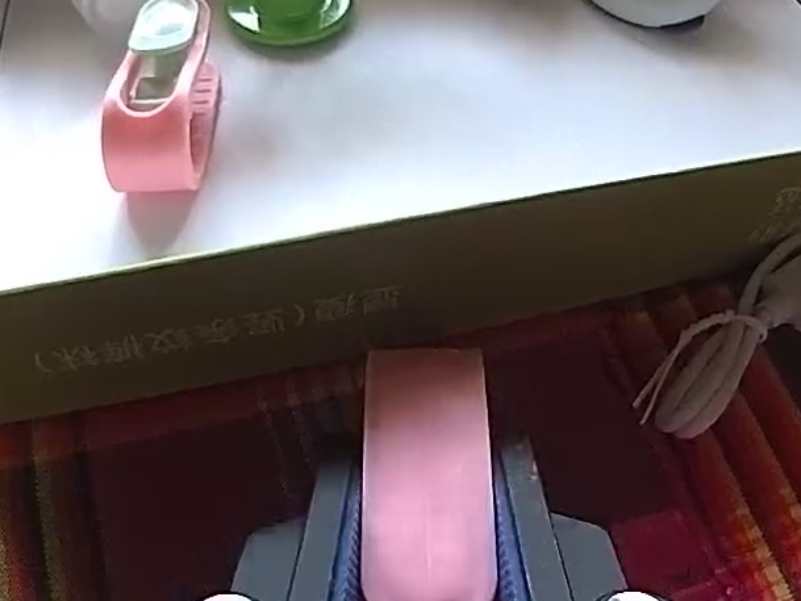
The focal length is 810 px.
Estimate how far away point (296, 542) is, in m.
0.093
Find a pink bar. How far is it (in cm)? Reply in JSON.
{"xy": [426, 489], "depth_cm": 10.4}
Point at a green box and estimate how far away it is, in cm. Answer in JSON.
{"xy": [213, 338], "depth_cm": 12.3}
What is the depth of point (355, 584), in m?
0.092
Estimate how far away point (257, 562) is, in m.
0.090
